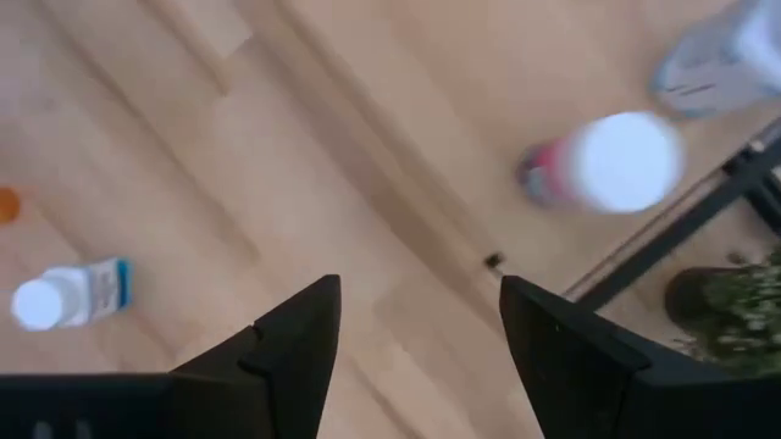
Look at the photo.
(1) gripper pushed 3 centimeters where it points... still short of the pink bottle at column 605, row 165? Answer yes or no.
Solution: yes
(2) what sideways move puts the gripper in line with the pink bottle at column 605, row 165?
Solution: right by 7.2 centimeters
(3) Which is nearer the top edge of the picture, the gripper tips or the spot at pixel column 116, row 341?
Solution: the gripper tips
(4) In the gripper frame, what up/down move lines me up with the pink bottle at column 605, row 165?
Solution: up by 2.3 centimeters
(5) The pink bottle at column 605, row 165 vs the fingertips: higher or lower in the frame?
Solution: higher
